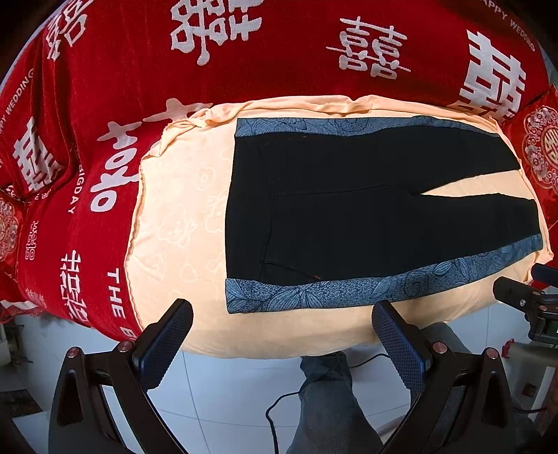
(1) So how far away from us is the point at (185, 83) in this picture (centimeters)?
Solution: 35.4 centimeters
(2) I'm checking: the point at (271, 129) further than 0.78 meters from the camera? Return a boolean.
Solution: false
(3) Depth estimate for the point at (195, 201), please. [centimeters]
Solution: 35.7 centimeters
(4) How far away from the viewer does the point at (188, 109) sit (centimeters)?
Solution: 41.8 centimeters
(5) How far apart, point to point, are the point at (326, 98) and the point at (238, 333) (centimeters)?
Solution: 50.7 centimeters
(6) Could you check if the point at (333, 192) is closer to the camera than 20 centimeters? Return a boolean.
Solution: false
